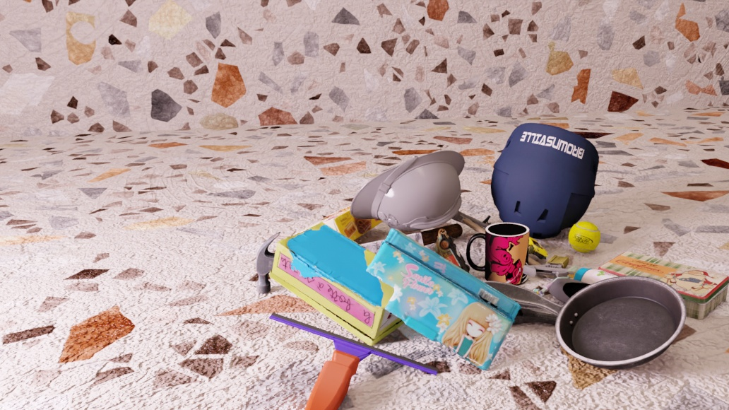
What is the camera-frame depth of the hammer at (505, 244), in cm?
134.7
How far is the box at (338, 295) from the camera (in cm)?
105.2
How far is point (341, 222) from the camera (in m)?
1.378
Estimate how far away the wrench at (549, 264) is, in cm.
118.4
